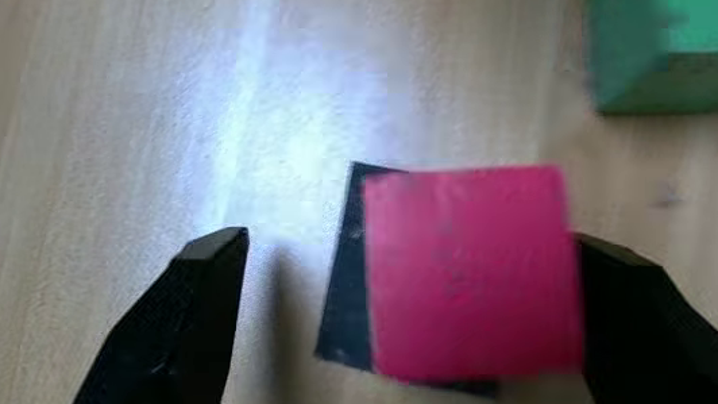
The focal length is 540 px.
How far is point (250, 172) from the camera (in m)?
0.147
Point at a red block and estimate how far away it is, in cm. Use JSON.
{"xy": [471, 270], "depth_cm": 10.4}
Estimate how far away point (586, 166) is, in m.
0.140
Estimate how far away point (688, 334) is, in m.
0.086
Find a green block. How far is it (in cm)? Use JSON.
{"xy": [694, 23], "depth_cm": 10.5}
